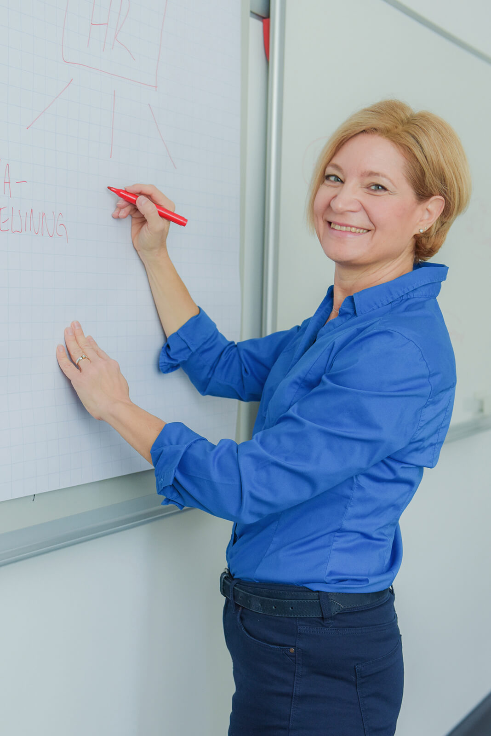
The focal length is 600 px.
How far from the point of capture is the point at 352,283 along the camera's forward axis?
0.99 m

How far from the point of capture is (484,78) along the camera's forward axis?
1649 mm

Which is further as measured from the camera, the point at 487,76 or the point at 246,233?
the point at 487,76

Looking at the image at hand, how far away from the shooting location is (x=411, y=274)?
3.01 ft

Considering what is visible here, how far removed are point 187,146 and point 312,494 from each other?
61cm

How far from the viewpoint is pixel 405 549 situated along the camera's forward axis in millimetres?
1618

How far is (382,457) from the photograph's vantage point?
82 cm

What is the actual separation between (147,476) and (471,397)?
1094mm

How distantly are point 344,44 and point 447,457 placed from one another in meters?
1.10

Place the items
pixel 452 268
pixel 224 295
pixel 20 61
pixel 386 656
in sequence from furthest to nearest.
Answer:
pixel 452 268 > pixel 224 295 > pixel 386 656 > pixel 20 61

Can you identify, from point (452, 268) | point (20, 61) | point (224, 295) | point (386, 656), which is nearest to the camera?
point (20, 61)

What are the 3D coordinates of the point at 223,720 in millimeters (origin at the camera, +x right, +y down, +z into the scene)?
(-47, 736, 1247)

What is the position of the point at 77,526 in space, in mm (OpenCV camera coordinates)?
(-263, 247, 932)

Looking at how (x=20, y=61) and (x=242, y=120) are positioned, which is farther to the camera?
(x=242, y=120)

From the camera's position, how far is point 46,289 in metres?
0.85

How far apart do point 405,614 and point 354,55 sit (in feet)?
4.67

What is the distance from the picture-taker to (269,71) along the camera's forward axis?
1.16 metres

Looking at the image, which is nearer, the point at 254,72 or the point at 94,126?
the point at 94,126

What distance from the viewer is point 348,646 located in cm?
90

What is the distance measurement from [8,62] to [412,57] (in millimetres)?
1023

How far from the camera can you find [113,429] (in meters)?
0.96

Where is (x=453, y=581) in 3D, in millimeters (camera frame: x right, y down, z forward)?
(636, 653, 1828)

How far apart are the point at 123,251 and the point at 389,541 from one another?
628 mm
